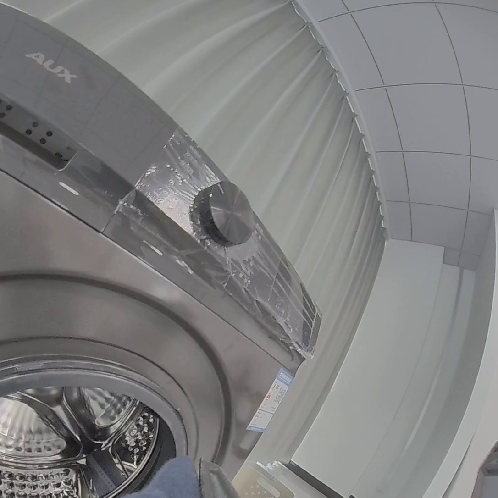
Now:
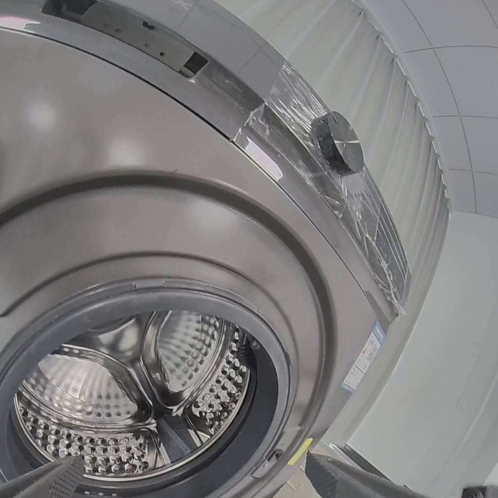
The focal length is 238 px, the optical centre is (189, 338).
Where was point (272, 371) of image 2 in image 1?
[166, 425]
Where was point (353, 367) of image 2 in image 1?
[258, 410]
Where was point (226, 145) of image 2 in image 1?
[96, 237]
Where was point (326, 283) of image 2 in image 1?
[215, 346]
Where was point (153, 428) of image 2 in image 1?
[83, 463]
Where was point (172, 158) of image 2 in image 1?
[49, 255]
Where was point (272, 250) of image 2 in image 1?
[154, 322]
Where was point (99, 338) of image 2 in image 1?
hidden
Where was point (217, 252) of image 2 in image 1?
[99, 330]
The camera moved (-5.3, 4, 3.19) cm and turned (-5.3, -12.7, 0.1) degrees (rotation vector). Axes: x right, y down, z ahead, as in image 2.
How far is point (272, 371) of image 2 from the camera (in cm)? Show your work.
Same point in image 1: (166, 425)
Lens distortion: small
With the camera's turn undone = (166, 425) rotated by (5.3, 12.7, -0.1) degrees = (219, 401)
Parallax in x = 219 - 272 = -53 px
Pixels from centre = 219 - 189 = 30 px
Depth = (focal length * move right - pixels from centre * move ahead) / parallax = (238 * (-5.3) - 30 * 3.19) / (-53) = (-1261.4 - 95.7) / (-53) = -1357.1 / (-53) = 25.6 cm
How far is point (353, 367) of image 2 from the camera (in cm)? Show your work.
Same point in image 1: (258, 410)
Lens distortion: too large to triangulate
Depth by eye ≈ 30.6 cm
